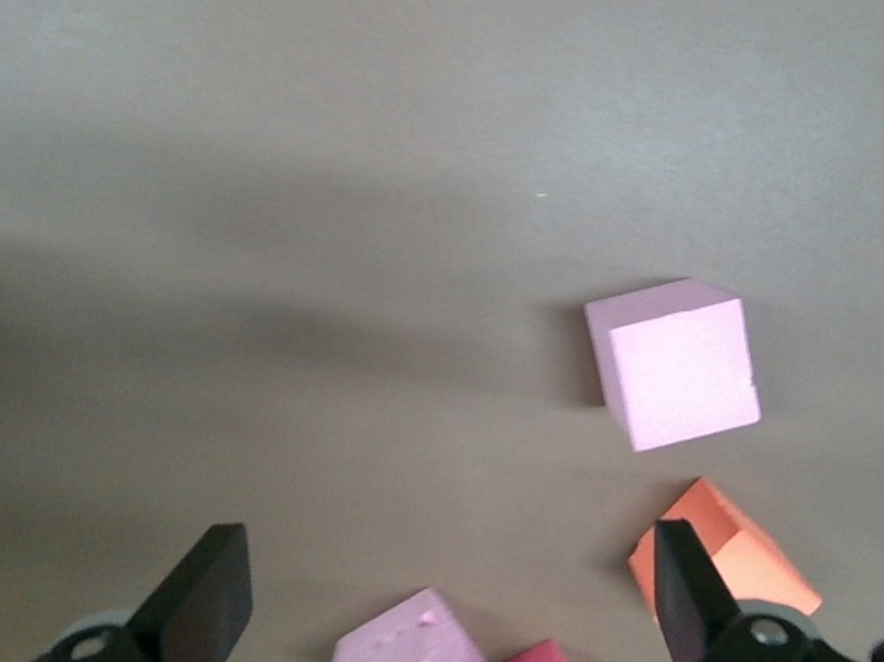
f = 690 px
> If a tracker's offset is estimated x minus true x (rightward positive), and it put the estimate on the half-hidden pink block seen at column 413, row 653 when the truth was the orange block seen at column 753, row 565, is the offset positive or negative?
negative
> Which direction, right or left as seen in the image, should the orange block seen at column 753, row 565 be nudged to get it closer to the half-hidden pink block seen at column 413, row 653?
left
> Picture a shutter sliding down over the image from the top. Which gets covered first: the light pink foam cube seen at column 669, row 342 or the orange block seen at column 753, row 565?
the light pink foam cube
